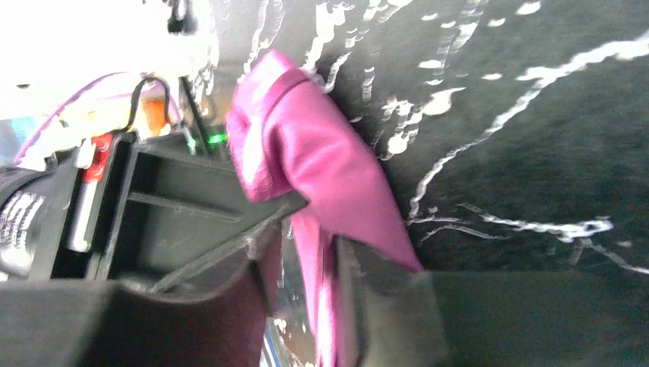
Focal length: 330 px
Check whether the distance from the camera to the spot at (354, 295) exceeds 3 cm. yes
Estimate the camera's range to the spot at (331, 290). The distance between the lens and the spot at (331, 290) is 13.5 cm.
Would you say the spot at (109, 182) lies more than 7 cm from where the camera is? yes
Checking: how far is the spot at (567, 25) from the spot at (438, 196)? The distance separating the spot at (567, 25) and the spot at (438, 196) is roughly 5.4 cm.
is the spot at (95, 146) behind the spot at (448, 40) depth-wise yes
Would you say the spot at (438, 196) is behind the spot at (567, 25), depth-wise, from the camera's view? yes
